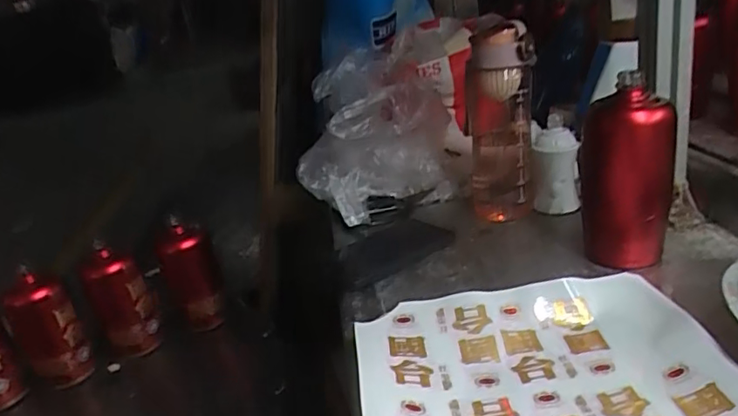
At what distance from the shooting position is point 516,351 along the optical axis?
0.468 m

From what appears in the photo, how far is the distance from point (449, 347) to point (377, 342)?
61 millimetres

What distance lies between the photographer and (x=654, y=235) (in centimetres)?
55.3

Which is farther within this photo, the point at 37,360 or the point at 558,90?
the point at 558,90

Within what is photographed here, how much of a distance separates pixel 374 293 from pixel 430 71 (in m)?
0.497

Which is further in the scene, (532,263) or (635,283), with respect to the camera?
(532,263)

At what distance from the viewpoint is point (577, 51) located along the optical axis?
1030 millimetres

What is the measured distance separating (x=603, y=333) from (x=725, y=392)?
10.7cm

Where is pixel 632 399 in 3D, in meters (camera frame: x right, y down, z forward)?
(0.189, 0.138, 0.405)

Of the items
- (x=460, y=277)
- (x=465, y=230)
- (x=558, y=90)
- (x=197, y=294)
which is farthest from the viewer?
(x=558, y=90)

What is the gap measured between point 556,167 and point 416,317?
12.29 inches

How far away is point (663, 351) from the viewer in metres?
0.434

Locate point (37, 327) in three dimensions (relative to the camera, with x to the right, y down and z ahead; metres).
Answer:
(-0.458, 0.166, 0.802)

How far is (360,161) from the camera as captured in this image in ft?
2.776

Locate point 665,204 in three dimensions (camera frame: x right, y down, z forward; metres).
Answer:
(0.293, -0.003, 0.560)

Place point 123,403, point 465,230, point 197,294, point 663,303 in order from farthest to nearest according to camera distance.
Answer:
point 197,294 > point 123,403 > point 465,230 > point 663,303

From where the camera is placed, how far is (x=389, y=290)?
0.597m

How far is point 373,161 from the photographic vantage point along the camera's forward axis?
33.64 inches

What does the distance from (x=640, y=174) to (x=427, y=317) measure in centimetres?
24.8

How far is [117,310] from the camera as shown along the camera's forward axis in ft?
2.807

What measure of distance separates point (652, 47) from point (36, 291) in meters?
0.840

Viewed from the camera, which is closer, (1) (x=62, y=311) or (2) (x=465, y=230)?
(2) (x=465, y=230)

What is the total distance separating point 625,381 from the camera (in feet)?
1.377
